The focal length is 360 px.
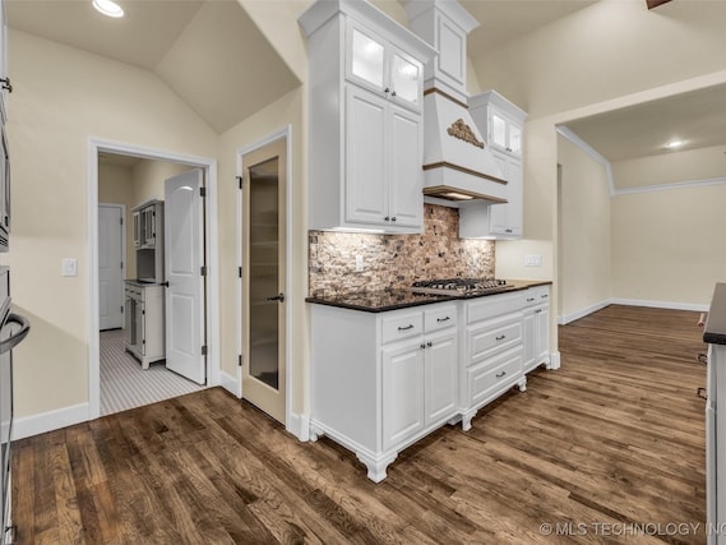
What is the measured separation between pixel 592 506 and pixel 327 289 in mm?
1991

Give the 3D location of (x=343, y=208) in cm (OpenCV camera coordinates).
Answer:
(-12, -41, 232)

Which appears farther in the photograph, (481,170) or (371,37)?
(481,170)

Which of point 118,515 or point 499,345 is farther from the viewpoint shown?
point 499,345

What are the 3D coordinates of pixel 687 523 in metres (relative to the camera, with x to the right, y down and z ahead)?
(1.56, 1.21, 1.73)

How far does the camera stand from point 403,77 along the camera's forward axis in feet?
8.80

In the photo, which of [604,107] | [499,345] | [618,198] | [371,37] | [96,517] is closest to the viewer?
[96,517]

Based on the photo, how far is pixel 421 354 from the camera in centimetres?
237

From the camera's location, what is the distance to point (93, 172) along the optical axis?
286 centimetres

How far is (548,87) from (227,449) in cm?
447

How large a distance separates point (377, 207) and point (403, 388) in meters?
1.21

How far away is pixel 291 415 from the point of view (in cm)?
265

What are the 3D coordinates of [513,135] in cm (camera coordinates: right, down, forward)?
(166, -150, 396)

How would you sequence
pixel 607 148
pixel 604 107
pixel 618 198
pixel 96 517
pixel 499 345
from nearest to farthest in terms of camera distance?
pixel 96 517
pixel 499 345
pixel 604 107
pixel 607 148
pixel 618 198

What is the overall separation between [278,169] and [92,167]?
1488 mm

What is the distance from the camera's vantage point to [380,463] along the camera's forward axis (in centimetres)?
208

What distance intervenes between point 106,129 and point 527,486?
3.89m

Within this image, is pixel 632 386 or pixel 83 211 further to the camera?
pixel 632 386

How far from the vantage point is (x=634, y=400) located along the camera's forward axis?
318cm

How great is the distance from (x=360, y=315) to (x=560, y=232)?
218 inches

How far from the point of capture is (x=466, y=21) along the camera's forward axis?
10.9 feet

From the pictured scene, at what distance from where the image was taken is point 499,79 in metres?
4.09

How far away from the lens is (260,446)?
247cm
